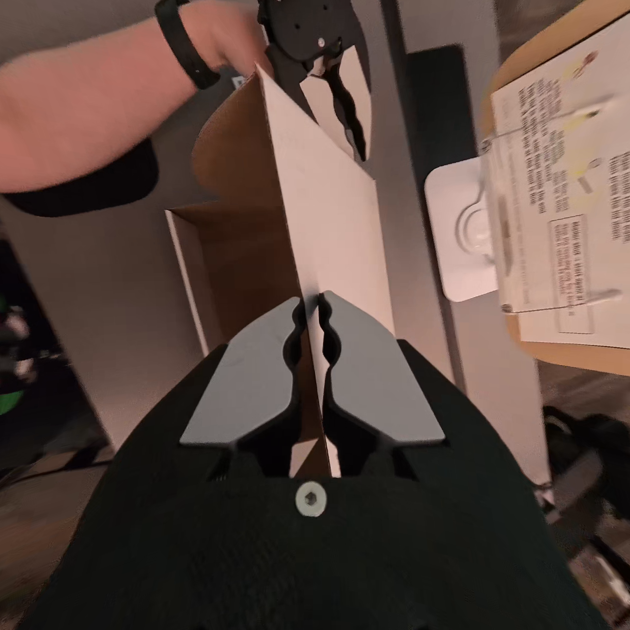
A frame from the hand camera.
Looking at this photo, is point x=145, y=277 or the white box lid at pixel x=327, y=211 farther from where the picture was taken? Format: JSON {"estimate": "point x=145, y=277"}
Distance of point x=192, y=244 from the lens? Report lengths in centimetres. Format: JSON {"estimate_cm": 34.2}
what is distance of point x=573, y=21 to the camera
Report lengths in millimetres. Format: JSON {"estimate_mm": 228}
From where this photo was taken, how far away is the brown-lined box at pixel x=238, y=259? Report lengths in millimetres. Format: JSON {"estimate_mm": 388}
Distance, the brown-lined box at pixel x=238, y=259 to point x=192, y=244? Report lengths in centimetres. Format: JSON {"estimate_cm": 6.6}
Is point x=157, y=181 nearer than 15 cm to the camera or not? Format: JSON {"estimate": false}
